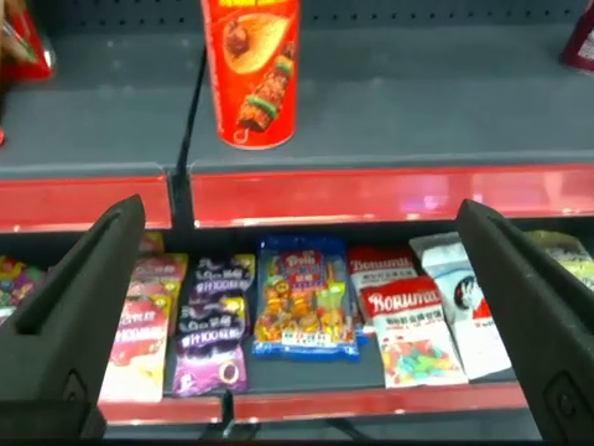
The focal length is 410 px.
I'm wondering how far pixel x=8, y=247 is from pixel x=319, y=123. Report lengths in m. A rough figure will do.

0.70 metres

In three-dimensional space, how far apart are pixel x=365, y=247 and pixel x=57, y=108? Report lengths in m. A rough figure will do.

0.57 metres

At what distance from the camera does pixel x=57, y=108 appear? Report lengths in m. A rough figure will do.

0.37 metres

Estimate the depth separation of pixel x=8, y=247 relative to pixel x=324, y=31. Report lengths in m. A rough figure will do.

0.22 metres

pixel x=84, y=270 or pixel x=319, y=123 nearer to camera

pixel x=84, y=270

